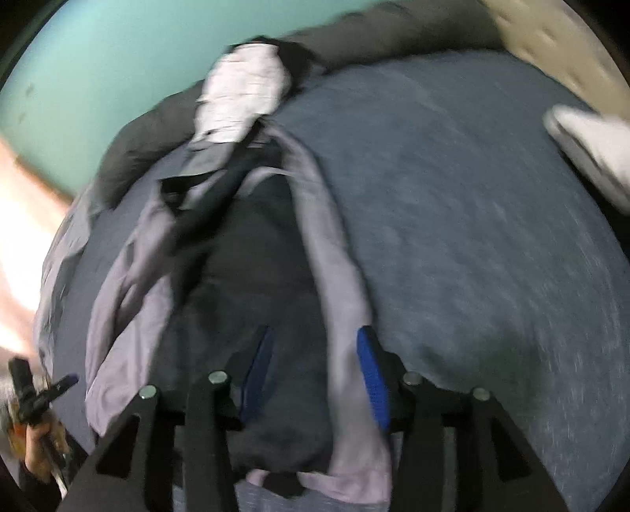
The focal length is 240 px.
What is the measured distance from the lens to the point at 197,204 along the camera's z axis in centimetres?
32.8

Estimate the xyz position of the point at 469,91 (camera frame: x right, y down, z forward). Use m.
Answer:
(0.306, -0.349, 0.303)

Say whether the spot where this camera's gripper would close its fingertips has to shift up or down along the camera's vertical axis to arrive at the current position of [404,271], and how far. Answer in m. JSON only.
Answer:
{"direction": "up", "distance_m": 0.034}

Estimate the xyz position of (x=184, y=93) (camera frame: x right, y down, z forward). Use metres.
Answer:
(-0.509, -0.685, 0.652)

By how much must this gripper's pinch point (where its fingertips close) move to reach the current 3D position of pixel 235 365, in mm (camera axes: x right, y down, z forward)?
(-31, 0, -47)

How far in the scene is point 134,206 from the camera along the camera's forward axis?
2.125ft

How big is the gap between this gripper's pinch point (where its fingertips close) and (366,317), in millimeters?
93

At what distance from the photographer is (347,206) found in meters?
0.29

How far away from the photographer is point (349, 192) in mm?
303

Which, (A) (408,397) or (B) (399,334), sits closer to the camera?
(A) (408,397)

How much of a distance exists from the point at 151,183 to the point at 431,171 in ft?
2.71

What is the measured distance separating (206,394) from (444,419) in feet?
0.26

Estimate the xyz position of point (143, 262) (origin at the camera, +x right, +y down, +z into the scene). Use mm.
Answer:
(-305, -12, 354)

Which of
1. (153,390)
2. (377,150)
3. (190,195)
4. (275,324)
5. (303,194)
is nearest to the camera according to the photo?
(153,390)

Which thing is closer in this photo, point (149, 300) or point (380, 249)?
point (380, 249)

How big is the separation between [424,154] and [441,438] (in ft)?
1.10

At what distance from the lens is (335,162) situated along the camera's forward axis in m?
0.34

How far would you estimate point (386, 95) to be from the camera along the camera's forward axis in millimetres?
393

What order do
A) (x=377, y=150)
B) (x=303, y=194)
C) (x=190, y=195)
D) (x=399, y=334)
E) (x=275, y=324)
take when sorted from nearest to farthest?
(x=399, y=334) → (x=275, y=324) → (x=303, y=194) → (x=377, y=150) → (x=190, y=195)

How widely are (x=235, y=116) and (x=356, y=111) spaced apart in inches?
13.50

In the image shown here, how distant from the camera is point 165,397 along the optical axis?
0.07m

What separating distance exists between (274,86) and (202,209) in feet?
1.51

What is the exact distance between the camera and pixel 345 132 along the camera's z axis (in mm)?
372

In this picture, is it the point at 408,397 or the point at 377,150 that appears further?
the point at 377,150

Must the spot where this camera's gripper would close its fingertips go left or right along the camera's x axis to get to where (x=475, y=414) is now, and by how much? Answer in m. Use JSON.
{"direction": "right", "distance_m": 0.050}

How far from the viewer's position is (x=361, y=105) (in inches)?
15.93

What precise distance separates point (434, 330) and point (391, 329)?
0.04m
